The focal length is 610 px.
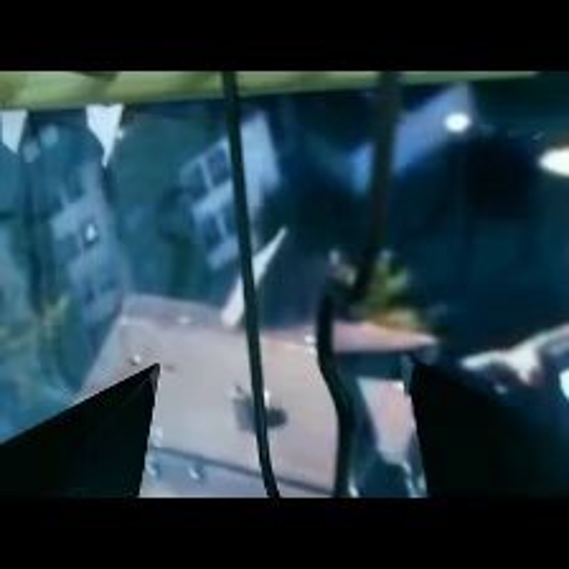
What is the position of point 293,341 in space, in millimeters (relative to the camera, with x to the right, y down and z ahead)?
(10, 17, 220)

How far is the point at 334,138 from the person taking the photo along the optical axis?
0.669 feet

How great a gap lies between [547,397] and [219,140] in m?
0.14

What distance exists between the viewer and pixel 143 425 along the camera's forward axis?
0.14 meters

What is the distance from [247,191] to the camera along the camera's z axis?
0.718 feet

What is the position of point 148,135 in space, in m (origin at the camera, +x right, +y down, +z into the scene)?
(-0.044, -0.060, 0.232)

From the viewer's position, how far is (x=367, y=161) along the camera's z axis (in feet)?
0.66

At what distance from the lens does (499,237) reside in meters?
0.19

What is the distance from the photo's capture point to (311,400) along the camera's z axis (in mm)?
221

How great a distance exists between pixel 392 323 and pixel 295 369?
1.56 inches

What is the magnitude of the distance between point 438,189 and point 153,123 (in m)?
0.11

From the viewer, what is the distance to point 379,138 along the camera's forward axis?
0.20 meters

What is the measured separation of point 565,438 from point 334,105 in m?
0.13

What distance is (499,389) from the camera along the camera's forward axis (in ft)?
0.64

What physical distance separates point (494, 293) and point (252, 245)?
0.08m

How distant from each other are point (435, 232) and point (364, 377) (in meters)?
0.06

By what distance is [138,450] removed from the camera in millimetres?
137

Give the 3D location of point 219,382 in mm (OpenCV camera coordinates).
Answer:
(-18, 34, 235)
